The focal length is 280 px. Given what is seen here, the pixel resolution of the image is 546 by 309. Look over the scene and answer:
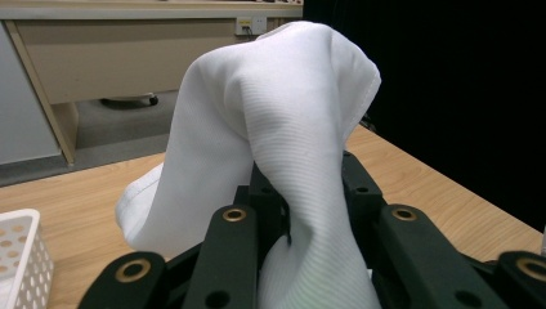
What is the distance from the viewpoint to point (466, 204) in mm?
442

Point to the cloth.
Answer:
[283, 110]

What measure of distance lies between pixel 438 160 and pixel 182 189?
3.466 ft

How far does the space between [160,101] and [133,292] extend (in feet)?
7.351

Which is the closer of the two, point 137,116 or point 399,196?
point 399,196

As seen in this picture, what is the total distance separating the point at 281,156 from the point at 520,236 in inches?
18.98

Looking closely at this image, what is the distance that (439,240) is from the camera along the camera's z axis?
2.48 inches

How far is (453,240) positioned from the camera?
0.377 m

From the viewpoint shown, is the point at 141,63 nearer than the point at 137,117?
Yes

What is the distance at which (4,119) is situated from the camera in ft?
3.871

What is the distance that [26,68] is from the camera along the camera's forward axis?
1.129 meters

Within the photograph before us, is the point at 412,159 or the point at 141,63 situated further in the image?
the point at 141,63

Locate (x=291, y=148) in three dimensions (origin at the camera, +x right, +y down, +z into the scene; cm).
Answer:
(0.5, -0.2, 7.5)

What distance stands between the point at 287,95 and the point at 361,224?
0.043m

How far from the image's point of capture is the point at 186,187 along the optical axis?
0.427 ft

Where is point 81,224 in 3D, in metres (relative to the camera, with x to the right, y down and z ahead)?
(-0.248, 0.091, 0.359)

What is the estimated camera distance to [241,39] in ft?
4.930

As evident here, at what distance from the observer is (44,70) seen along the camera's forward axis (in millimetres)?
1171
